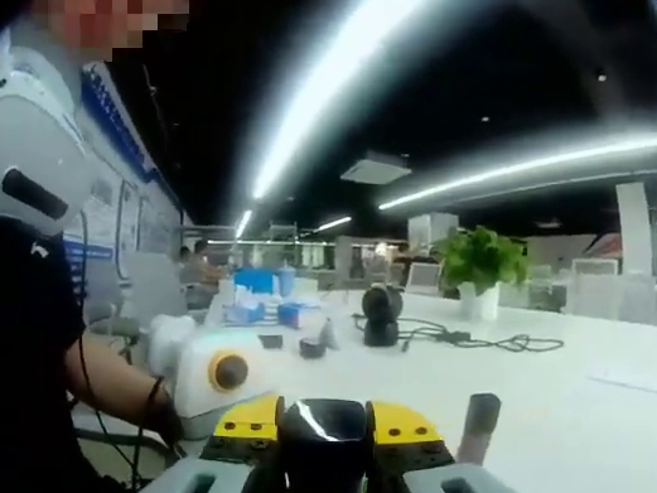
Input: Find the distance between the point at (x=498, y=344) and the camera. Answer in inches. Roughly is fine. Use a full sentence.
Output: The camera is separated from the point at (x=498, y=344) by 19 in.
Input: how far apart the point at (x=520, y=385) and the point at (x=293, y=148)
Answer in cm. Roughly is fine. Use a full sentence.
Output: A string stretched from the point at (x=520, y=385) to the point at (x=293, y=148) would measure 371 cm.
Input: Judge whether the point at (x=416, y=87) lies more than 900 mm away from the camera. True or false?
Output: True.
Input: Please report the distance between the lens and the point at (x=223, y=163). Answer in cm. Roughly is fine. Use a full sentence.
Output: From the lens, the point at (x=223, y=163) is about 390 cm away.
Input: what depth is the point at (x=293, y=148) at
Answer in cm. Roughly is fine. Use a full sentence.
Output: The point at (x=293, y=148) is at a depth of 355 cm.
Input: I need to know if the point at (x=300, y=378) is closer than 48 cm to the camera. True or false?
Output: True.
